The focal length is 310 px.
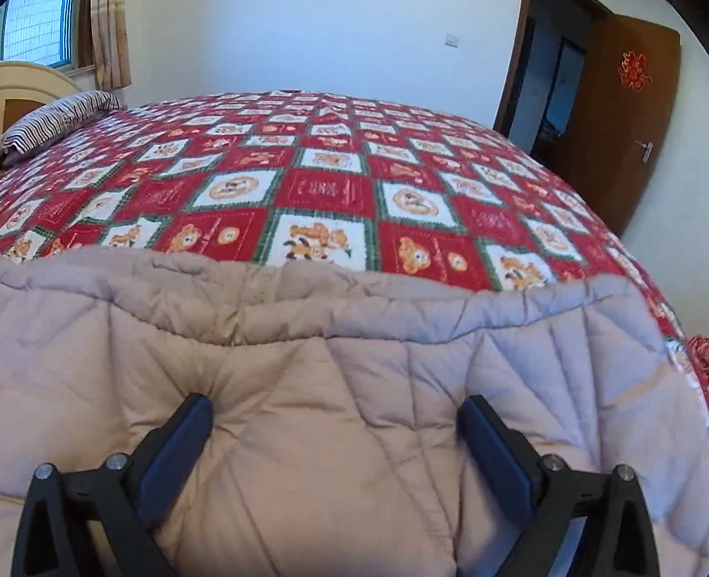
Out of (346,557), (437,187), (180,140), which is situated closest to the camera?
(346,557)

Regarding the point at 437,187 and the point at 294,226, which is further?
the point at 437,187

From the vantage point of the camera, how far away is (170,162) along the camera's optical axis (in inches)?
13.92

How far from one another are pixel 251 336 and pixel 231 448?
0.045 metres

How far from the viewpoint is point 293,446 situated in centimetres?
8.1

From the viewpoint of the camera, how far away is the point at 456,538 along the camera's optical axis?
6.6 centimetres

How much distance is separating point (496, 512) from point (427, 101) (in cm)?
212.0

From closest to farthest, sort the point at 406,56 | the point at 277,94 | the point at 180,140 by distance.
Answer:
the point at 180,140 < the point at 277,94 < the point at 406,56

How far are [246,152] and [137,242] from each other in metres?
0.218

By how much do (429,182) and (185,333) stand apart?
0.342 m

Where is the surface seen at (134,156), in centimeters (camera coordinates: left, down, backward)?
(36.0, -23.2, -37.4)

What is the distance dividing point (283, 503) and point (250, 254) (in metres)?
0.179

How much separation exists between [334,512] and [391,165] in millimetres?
397

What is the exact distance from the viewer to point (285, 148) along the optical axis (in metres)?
0.390

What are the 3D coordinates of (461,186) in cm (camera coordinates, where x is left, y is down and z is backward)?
(-14.6, -14.0, -37.9)

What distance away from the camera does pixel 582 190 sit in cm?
178.0

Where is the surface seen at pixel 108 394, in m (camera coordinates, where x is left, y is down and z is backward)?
(0.091, 0.038, -0.080)

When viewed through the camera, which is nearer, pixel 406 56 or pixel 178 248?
pixel 178 248

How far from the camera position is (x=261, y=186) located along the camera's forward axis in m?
0.290

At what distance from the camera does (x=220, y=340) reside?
0.111 meters

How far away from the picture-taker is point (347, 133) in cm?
49.4

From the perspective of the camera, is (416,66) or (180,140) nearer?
(180,140)

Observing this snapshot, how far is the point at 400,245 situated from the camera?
24.9cm
